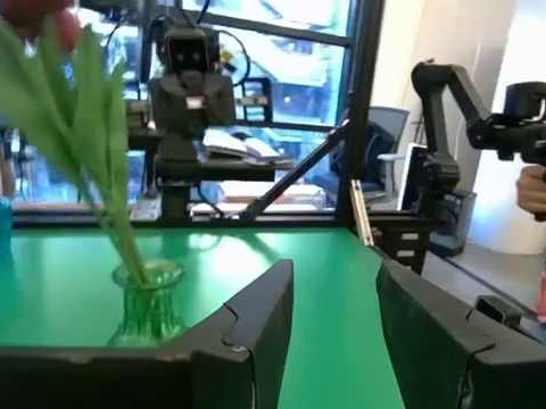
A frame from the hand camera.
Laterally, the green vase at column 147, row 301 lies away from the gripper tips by 127 mm left.
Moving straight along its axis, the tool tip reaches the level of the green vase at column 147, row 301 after 135 mm.
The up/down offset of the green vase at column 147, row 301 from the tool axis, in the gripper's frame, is 102 mm down.
